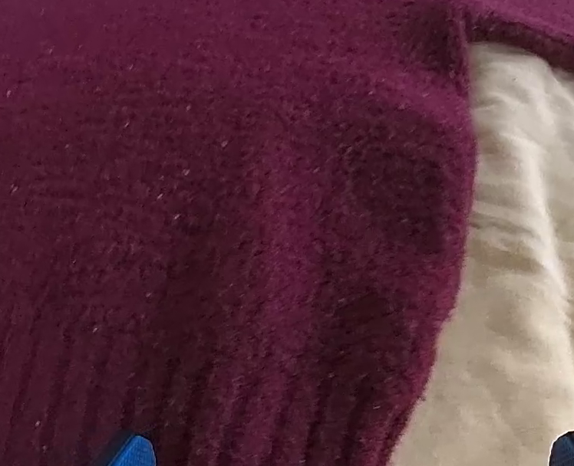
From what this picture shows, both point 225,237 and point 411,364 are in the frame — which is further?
point 225,237

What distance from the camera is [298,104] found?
197mm

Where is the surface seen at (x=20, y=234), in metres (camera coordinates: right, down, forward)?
(-0.106, -0.003, 0.168)

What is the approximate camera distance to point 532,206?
18.5 cm

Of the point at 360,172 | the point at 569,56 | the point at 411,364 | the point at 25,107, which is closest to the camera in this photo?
the point at 411,364

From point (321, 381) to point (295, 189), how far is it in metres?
0.07

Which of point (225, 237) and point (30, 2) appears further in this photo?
point (30, 2)

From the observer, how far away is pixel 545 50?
23.7 centimetres

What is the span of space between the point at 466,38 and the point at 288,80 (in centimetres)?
11.1

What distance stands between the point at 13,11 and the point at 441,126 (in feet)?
0.91

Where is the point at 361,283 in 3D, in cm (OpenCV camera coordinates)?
(2.4, 1.6, 15.4)

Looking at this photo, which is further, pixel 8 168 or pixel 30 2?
pixel 30 2

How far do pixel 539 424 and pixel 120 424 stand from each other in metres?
0.14

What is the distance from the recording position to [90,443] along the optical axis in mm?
129

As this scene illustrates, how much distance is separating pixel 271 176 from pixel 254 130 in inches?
1.01

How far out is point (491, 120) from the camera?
0.21 metres

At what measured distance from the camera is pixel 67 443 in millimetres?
129

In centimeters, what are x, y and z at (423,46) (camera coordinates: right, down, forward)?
(6.7, -9.8, 22.6)

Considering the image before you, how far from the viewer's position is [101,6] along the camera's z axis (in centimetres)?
24.9

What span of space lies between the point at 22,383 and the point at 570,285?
8.48 inches

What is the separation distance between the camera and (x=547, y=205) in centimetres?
19.2

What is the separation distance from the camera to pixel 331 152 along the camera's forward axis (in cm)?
18.4

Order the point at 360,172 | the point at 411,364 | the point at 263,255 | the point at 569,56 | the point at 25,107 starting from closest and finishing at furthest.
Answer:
the point at 411,364, the point at 263,255, the point at 360,172, the point at 25,107, the point at 569,56
